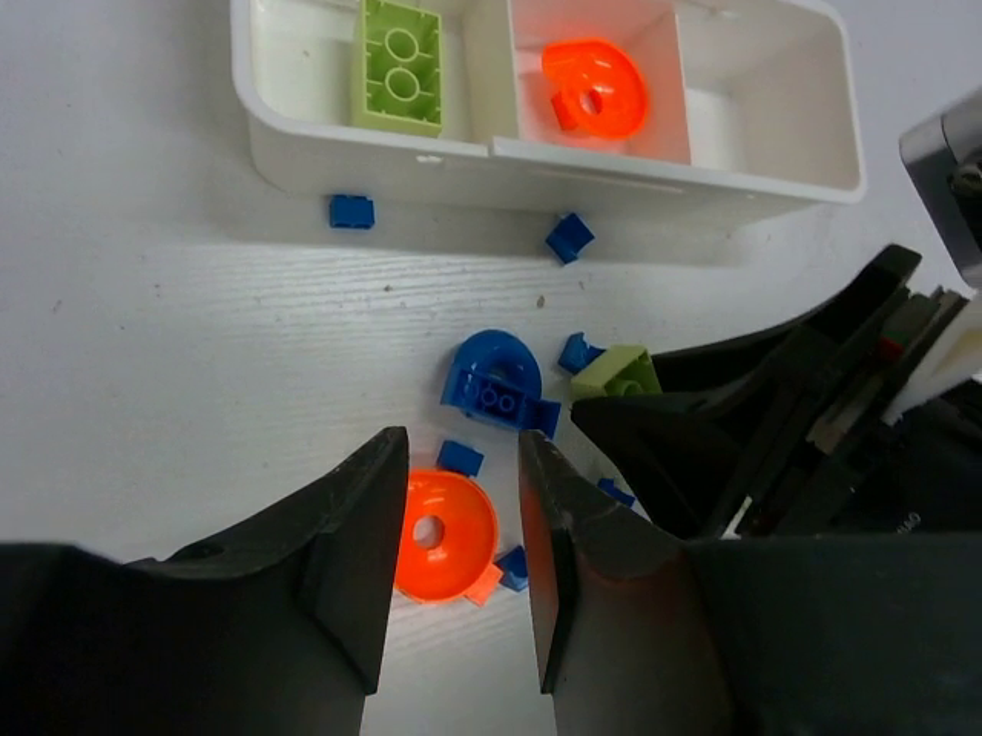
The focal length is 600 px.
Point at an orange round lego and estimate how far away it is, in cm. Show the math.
Position in the image: (602, 98)
Edges: (595, 40), (595, 135)
Size in the image = 135 - 40 = 95 px
Actual size ~ 4.4 cm
Distance from the camera = focal length * actual size / size in the image = 600 * 4.4 / 95 = 27.8 cm
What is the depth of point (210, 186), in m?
0.215
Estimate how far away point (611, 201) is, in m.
0.260
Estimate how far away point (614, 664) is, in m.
0.057
